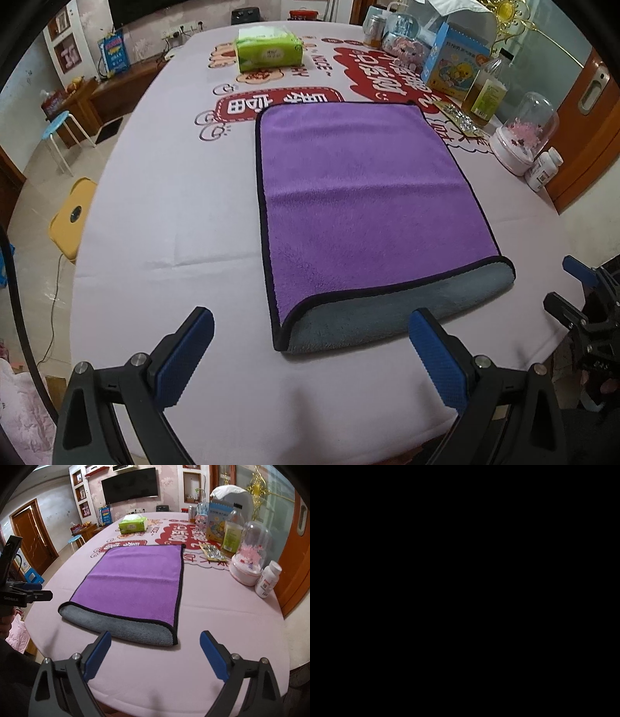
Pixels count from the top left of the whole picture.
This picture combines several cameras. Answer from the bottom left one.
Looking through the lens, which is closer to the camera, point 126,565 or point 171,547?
point 126,565

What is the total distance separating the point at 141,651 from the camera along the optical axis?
19.4 centimetres

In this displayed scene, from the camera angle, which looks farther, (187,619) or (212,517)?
(212,517)

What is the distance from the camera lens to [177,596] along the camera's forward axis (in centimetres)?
25.9

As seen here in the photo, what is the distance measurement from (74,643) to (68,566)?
0.39 m

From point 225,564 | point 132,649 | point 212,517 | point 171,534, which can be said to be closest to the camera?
point 132,649

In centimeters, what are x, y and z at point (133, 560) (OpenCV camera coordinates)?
(-7.0, -11.8, 35.5)

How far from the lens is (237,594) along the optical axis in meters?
0.25

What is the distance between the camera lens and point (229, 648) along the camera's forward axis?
6.99 inches

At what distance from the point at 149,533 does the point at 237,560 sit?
16.07 inches

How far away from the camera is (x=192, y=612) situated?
236mm

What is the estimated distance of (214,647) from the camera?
0.259ft

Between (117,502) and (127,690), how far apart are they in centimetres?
272.0

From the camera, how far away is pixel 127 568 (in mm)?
335

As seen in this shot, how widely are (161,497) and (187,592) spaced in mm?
2255

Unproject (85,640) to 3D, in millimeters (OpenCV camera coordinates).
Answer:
(-150, 90, 209)

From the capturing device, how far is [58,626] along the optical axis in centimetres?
23.2

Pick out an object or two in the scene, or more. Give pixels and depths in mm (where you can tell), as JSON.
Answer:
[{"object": "blue box", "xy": [219, 521], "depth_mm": 353}, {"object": "glass dome ornament", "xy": [250, 556]}, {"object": "white pill bottle", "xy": [267, 579]}]
